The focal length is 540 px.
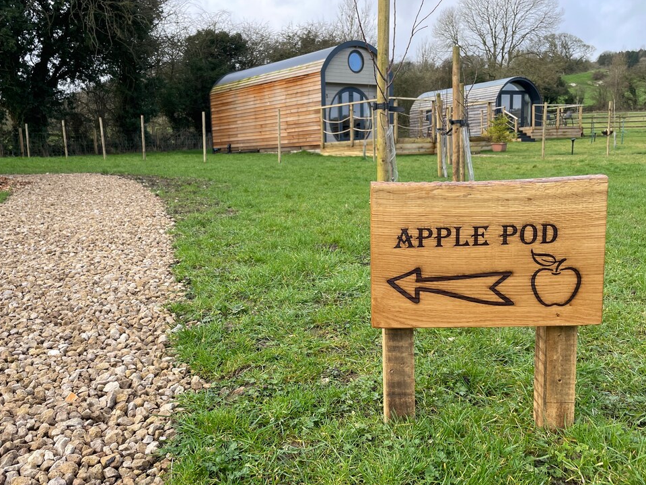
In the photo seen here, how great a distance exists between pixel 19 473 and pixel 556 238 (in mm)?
2451

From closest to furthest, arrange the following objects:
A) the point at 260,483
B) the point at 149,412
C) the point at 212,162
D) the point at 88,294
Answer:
the point at 260,483, the point at 149,412, the point at 88,294, the point at 212,162

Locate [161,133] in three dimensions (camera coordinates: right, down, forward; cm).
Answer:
(-868, -587, 2859)

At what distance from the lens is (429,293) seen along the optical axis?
2270mm

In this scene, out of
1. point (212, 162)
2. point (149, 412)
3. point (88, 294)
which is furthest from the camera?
point (212, 162)

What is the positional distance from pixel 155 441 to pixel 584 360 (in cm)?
235

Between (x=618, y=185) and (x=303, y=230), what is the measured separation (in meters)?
6.49

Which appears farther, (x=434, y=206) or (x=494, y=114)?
(x=494, y=114)

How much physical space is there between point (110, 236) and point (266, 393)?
4.75 metres

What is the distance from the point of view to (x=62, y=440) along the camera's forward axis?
241 cm

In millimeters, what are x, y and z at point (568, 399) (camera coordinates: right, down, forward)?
(1055, 675, 2348)

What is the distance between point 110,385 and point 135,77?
80.9 ft

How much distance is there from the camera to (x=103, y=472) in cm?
220

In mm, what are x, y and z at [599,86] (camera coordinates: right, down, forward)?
(21123, -11881, 42918)

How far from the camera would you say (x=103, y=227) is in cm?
732

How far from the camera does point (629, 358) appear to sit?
3.07 m

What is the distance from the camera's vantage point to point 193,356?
3225 millimetres

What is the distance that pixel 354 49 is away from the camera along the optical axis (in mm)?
22359

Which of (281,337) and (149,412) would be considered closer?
(149,412)

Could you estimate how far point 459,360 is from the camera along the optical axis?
3046mm

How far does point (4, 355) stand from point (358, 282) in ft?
8.54

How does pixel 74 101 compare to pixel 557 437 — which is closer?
pixel 557 437

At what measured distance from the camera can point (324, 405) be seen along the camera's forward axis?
265cm
